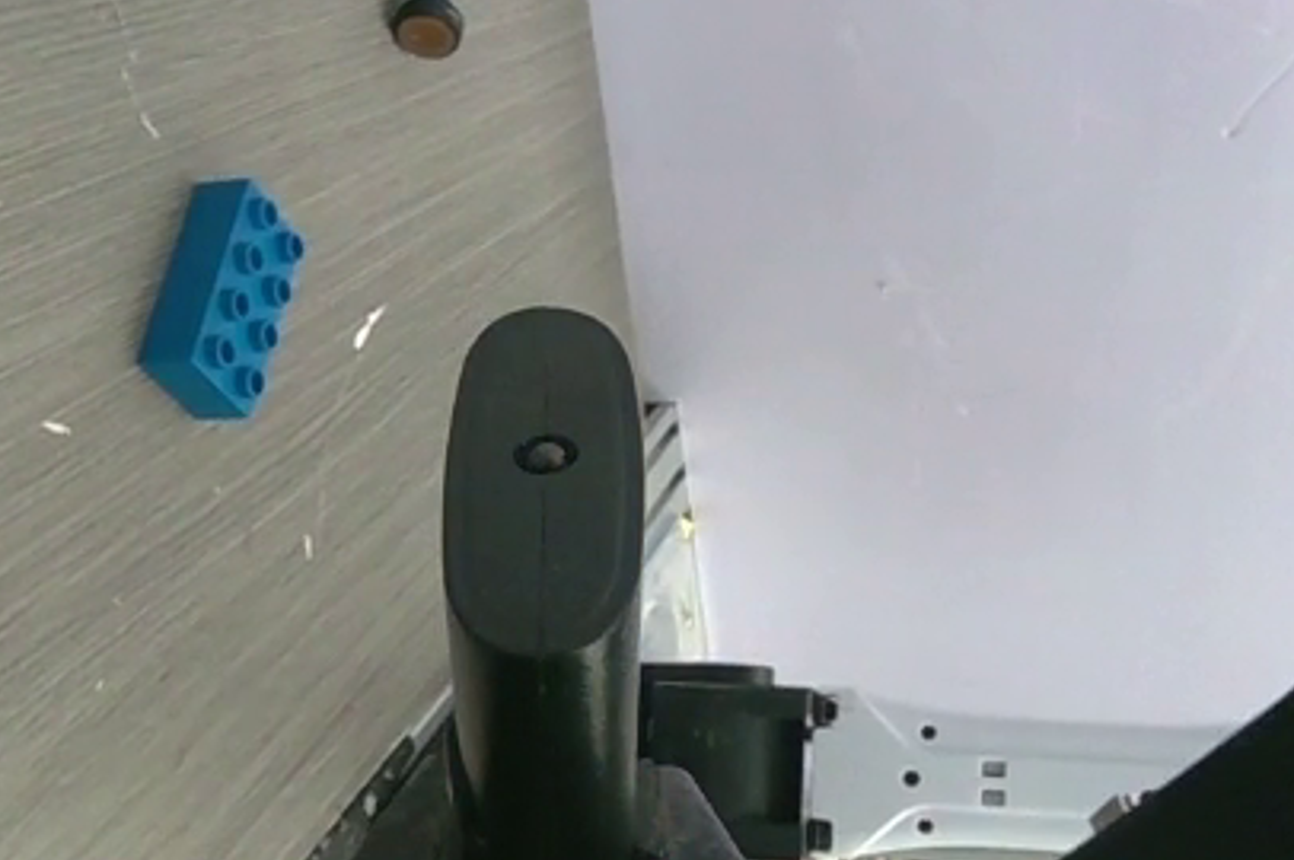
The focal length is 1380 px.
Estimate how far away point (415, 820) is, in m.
0.12
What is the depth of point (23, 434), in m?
0.35
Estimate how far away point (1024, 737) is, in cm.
50.7
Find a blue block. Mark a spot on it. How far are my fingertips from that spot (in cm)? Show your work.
Where the fingertips would meet: pixel (537, 776), depth ~ 14.9 cm
Blue block: pixel (215, 329), depth ~ 38.9 cm
Ahead = object depth - fingertip depth = 38.9 - 14.9 = 24.0 cm
Right of the fingertips ~ -9.6 cm
Down from the fingertips ~ -9.7 cm
Straight-line distance = sqrt(ahead**2 + right**2 + down**2) = sqrt(24.0**2 + (-9.6)**2 + (-9.7)**2) = 27.6 cm
